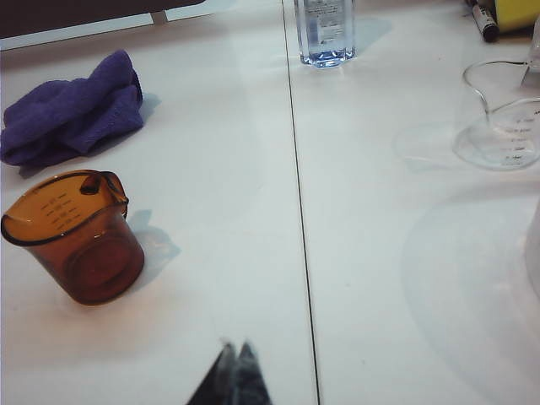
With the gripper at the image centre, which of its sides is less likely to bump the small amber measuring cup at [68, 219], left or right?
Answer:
right
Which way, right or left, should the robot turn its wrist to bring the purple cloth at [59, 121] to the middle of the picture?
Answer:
left
